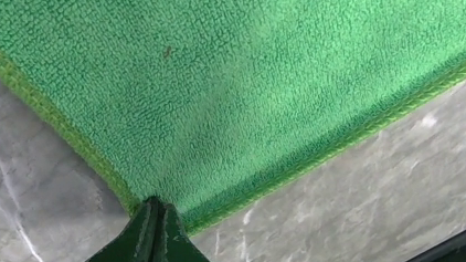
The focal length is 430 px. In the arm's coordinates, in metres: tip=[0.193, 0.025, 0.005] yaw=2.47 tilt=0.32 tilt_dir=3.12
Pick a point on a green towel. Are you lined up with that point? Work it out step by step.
Green towel: at (211, 41)
Going straight down, the gripper lands at: (157, 205)
Gap right in the image ≈ 0.015 m
Gap up in the image ≈ 0.059 m
Image right, in the arm's axes = (cos(yaw), sin(yaw)) = (cos(2.47), sin(2.47)) = (-0.783, 0.622)
Image up, in the arm's axes = (-sin(yaw), cos(yaw)) = (-0.622, -0.783)
Move = gap right × image right + gap up × image up = 0.015 × (-0.783, 0.622) + 0.059 × (-0.622, -0.783) = (-0.048, -0.037) m
New position = tip + move = (0.193, 0.025) + (-0.048, -0.037) = (0.145, -0.012) m
Length of the move = √((-0.048)² + (-0.037)²) = 0.061 m
Lined up (within 0.02 m)? 0.061 ≥ 0.02, so no
